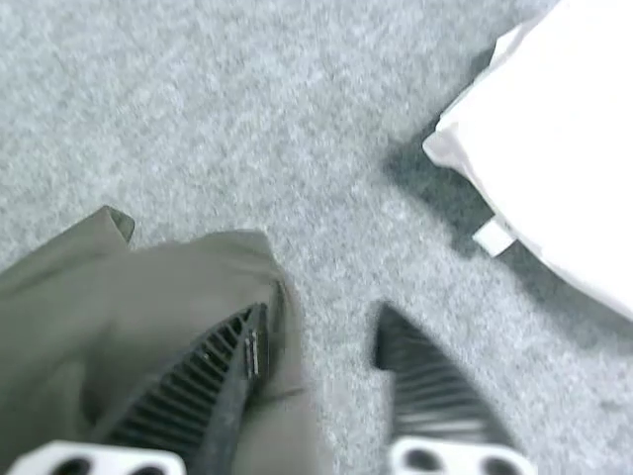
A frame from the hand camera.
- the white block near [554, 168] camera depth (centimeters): 20.4
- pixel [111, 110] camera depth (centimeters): 26.2
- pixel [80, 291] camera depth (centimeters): 21.1
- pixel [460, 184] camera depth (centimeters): 23.4
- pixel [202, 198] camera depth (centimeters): 24.2
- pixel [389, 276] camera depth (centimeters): 22.3
